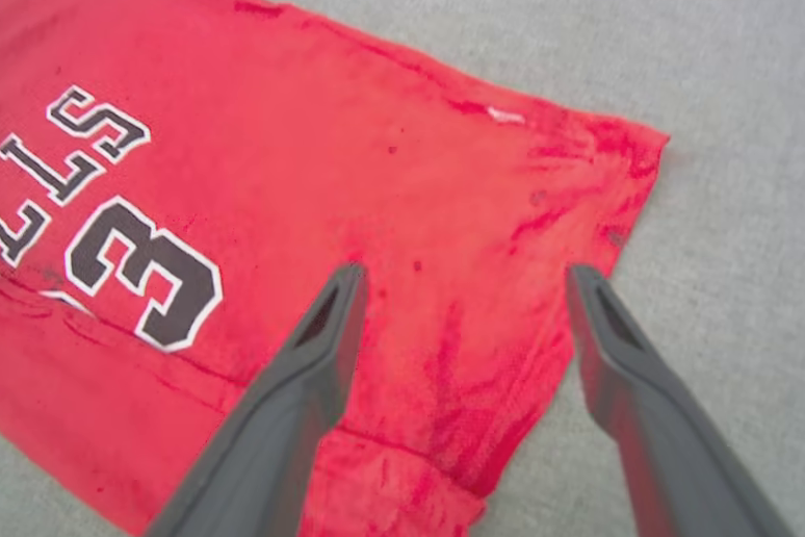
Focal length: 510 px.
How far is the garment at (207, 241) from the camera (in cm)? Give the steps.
Actual size ≈ 24.7 cm
Opposite edges: (75, 492), (326, 19)
Size in the image = √((326 − 75)² + (492 − 19)²) = 535 px
Distance from the camera = focal length × actual size / size in the image = 510 × 24.7 / 535 = 23.5 cm
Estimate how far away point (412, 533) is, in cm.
17.6
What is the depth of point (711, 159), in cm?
24.0
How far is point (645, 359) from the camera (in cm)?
8.1
